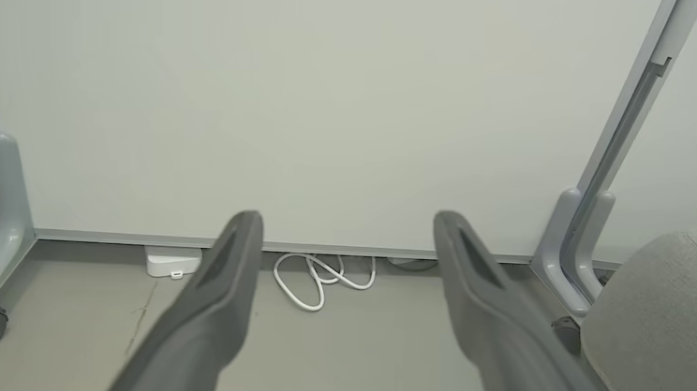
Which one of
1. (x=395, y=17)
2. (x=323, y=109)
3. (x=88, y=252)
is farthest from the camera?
(x=88, y=252)

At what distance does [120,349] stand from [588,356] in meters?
0.674

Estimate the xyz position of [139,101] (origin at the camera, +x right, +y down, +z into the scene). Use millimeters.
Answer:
(-302, -136, 668)

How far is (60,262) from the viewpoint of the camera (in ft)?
2.620

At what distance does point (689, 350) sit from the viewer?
0.487m

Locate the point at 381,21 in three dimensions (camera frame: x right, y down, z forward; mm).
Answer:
(49, -250, 655)

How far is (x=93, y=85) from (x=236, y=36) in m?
0.215

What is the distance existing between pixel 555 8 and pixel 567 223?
0.415 m

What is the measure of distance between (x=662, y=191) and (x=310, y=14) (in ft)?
2.508

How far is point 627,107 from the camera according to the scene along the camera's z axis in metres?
0.781

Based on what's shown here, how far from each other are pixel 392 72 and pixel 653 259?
442 mm

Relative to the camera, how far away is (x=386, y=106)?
28.32 inches

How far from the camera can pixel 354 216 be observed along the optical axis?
0.818 metres

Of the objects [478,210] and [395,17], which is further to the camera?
[478,210]

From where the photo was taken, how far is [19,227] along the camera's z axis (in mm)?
722

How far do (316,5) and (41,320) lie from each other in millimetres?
616

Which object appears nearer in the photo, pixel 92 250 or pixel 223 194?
pixel 223 194

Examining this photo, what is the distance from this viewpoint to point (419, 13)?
654mm

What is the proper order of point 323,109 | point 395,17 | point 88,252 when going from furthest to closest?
point 88,252, point 323,109, point 395,17

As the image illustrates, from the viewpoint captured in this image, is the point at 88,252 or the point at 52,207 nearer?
the point at 52,207

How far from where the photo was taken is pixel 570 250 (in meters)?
0.926

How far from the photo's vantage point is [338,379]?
0.685 m

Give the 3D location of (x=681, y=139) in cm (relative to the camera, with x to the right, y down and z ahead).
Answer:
(62.4, -10.4, 82.3)
